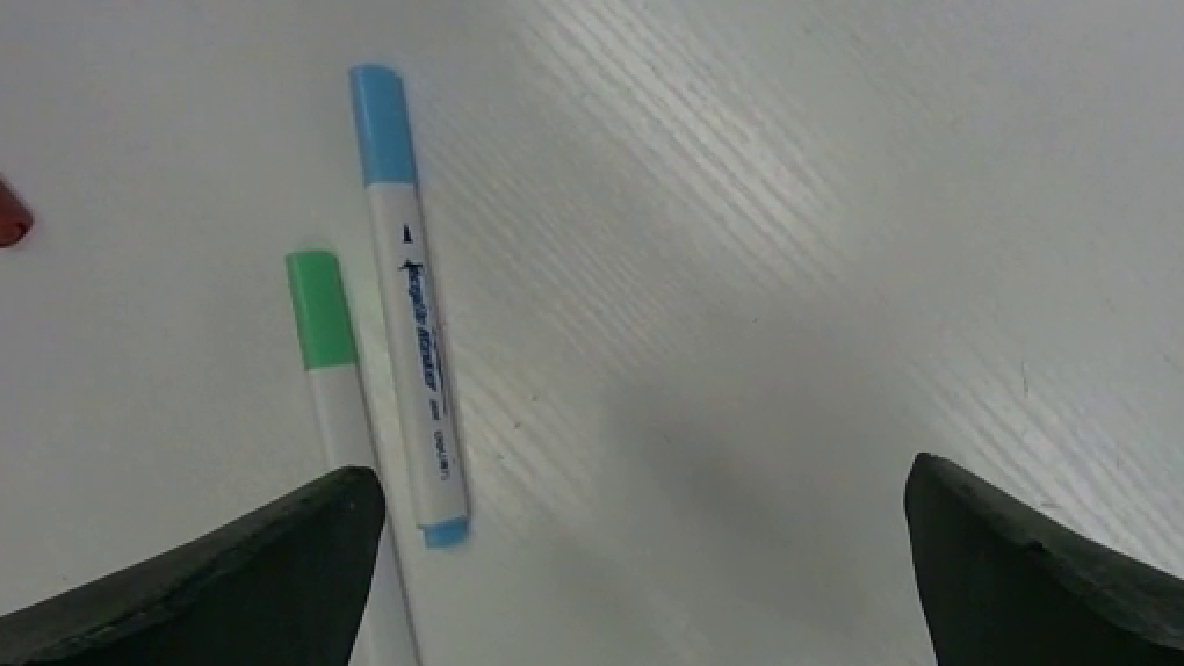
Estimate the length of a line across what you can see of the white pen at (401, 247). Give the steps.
Physical span ≈ 12.2 cm
Opposite edges: (373, 66), (447, 545)
Span in the image = sqrt((447 - 373)^2 + (545 - 66)^2) = 485 px
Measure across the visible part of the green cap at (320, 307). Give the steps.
Physical span ≈ 3.0 cm
Opposite edges: (310, 251), (331, 365)
Span in the image = sqrt((331 - 310)^2 + (365 - 251)^2) = 116 px
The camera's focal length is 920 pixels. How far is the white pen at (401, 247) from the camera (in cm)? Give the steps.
Distance = focal length * physical span / span in the image = 920 * 12.2 / 485 = 23.1 cm
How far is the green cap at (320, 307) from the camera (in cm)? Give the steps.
Distance = focal length * physical span / span in the image = 920 * 3.0 / 116 = 23.8 cm
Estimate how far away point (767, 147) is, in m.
0.222
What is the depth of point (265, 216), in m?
0.240
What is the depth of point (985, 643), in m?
0.113
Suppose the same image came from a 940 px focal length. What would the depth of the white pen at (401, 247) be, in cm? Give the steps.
Distance = focal length * physical span / span in the image = 940 * 12.2 / 485 = 23.6 cm
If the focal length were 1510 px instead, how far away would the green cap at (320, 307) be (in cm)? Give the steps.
Distance = focal length * physical span / span in the image = 1510 * 3.0 / 116 = 39.1 cm
